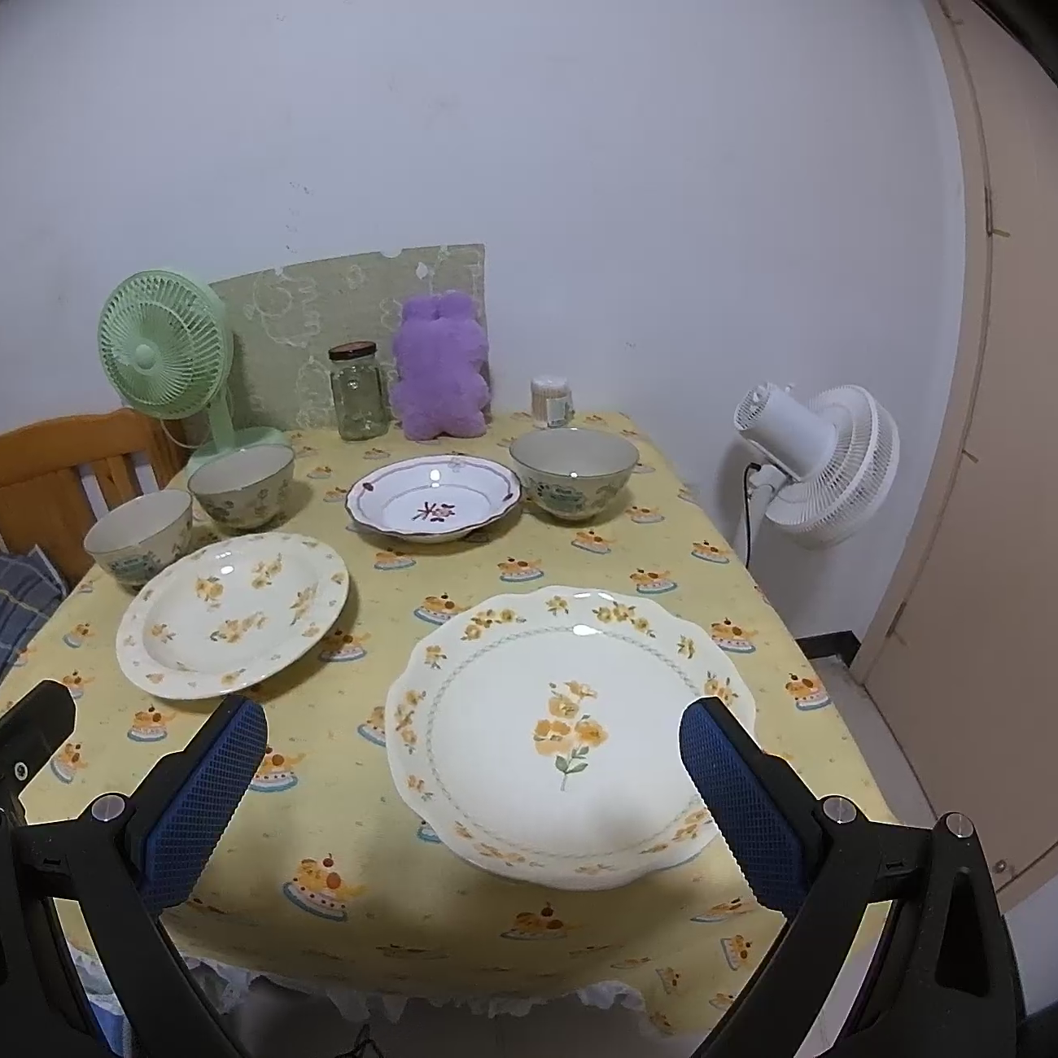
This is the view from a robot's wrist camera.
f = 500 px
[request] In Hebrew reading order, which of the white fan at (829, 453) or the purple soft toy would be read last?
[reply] The purple soft toy.
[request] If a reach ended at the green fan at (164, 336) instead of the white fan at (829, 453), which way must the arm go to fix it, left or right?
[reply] Right.
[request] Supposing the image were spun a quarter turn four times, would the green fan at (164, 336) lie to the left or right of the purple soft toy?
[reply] Left.
